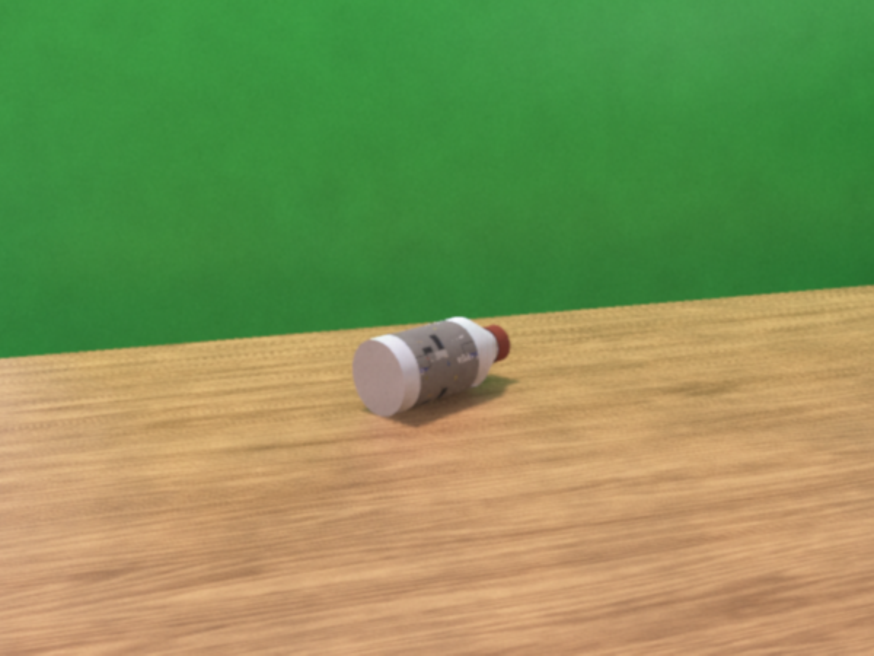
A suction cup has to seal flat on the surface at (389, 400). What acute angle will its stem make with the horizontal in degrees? 0 degrees
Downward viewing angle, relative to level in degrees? 13 degrees
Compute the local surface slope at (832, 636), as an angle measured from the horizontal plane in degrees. 0 degrees
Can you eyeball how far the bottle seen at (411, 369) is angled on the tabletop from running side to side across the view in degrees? 45 degrees
